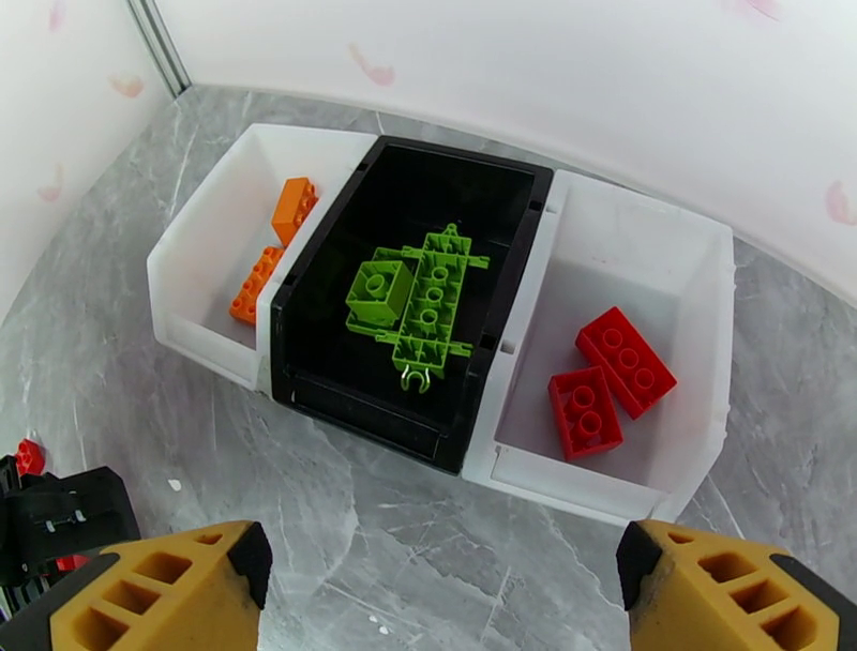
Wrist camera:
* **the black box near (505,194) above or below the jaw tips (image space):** Above.
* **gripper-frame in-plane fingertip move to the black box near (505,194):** 4.1 cm to the right; 3.5 cm up.
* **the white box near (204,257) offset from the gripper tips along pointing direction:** 23.8 cm.
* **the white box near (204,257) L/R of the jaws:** Left.
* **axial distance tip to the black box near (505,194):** 22.7 cm.
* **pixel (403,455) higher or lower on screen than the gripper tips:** Higher.
